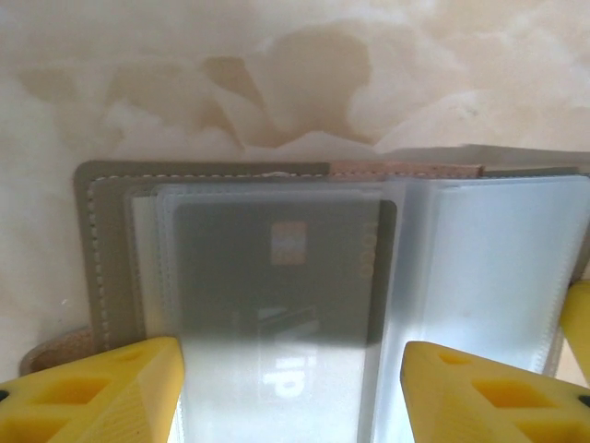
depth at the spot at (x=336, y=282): 3.8 inches
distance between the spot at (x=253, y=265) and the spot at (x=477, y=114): 2.9 inches
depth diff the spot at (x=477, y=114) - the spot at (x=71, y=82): 1.1 inches
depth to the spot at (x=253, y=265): 3.5 inches
